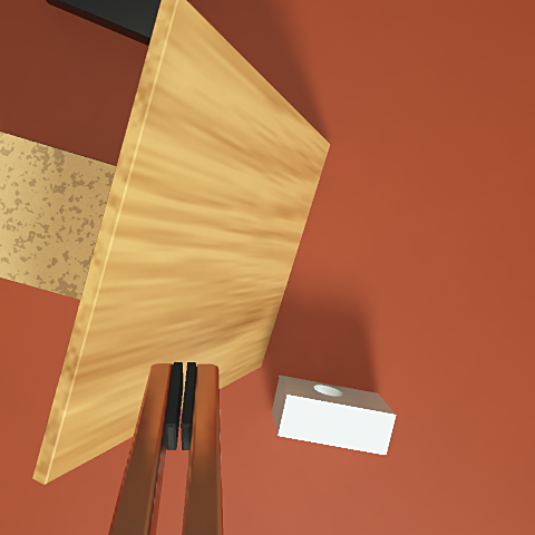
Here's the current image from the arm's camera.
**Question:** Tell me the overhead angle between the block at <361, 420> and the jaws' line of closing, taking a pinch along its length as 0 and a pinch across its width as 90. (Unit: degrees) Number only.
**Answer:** 11

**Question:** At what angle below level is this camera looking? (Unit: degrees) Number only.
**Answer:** 81

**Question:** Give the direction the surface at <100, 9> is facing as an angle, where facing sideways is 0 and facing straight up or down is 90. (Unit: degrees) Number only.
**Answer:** 89

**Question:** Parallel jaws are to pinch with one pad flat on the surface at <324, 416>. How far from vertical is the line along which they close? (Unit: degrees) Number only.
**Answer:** 0

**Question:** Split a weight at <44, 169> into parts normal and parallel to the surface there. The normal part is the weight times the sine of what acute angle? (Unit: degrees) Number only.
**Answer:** 90

